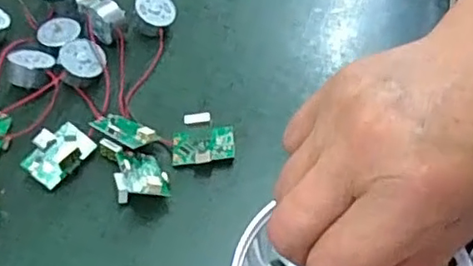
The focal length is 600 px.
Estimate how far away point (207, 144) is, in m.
0.29
